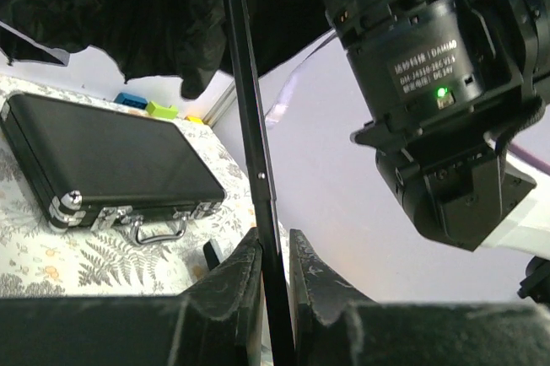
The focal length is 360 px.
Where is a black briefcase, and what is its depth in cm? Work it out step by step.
Location: (116, 171)
Opposite edges: (16, 157), (223, 199)
Span in the image = √((223 − 16)² + (199 − 157)²) = 211 px
Actual span ≈ 30.6 cm
Distance from the camera = focal length × actual span / span in the image = 360 × 30.6 / 211 = 52.2 cm
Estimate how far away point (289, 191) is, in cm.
90.9
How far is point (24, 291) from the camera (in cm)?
37.2
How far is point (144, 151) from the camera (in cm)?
58.3
